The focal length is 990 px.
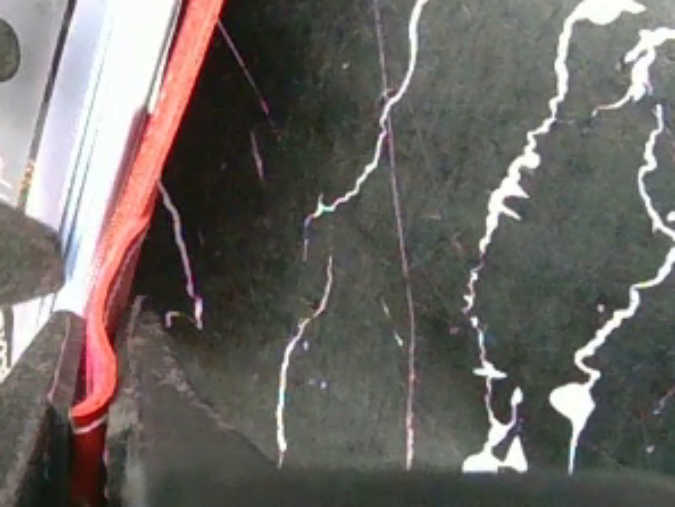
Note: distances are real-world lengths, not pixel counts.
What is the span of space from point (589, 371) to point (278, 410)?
65mm

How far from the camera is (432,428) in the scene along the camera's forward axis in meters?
0.196

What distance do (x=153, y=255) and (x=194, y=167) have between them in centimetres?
2.4

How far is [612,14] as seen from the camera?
0.168 metres

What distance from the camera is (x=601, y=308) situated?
0.581ft

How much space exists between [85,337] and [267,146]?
86 mm

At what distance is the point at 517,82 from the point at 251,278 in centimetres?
6.8

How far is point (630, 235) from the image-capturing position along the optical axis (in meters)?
0.173

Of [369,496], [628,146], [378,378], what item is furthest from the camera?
[378,378]

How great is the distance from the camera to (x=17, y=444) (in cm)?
8.6

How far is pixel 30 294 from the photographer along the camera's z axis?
0.518 feet

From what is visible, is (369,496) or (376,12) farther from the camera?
(376,12)

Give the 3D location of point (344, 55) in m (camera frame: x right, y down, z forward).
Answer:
(0.001, -0.038, 0.191)

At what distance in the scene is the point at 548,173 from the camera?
17.7 centimetres

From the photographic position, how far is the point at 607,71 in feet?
0.557

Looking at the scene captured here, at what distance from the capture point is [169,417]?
96mm

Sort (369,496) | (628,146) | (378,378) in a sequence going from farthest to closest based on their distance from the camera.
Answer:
(378,378), (628,146), (369,496)

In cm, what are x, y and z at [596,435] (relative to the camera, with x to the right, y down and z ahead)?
(4.3, 3.1, 18.1)

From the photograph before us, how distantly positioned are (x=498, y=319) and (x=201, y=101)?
7.6 cm

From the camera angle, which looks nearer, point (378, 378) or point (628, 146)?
point (628, 146)

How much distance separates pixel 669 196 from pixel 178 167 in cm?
9.8

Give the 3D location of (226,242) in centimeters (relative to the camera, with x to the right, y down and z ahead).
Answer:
(-2.4, -0.2, 21.1)
